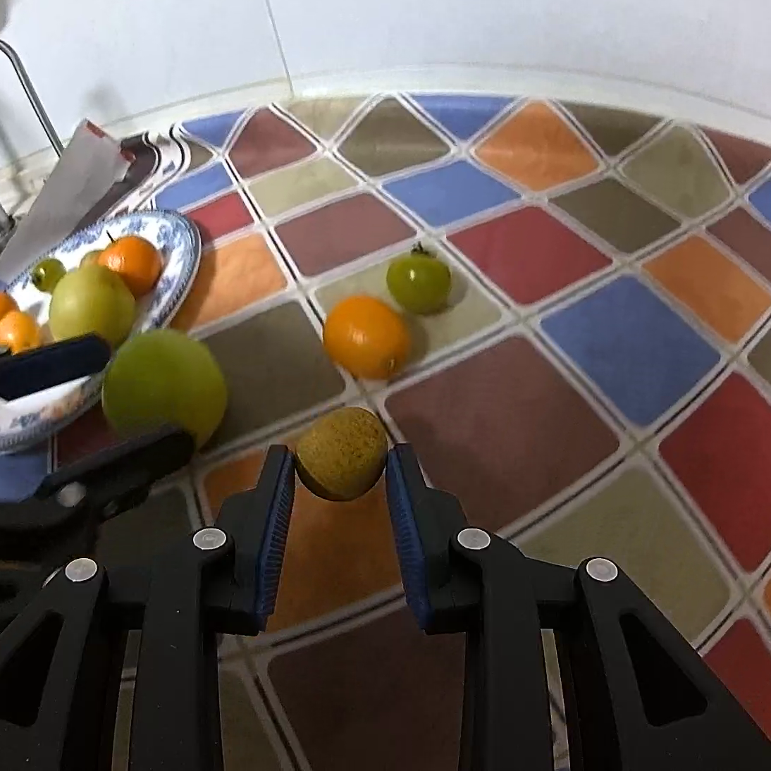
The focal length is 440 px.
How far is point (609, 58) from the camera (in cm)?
22.0
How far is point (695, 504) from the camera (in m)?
0.107
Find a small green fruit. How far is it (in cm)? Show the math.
Location: (417, 279)
Opposite edges: (392, 262), (446, 302)
Span in pixels = sqrt((446 - 392)**2 + (302 - 262)**2) = 67 px
Actual span ~ 2.9 cm
Depth = focal length * actual span / span in pixels = 440 * 2.9 / 67 = 19.0 cm
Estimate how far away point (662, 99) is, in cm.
21.7
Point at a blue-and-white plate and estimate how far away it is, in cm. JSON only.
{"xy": [2, 426], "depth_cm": 18.7}
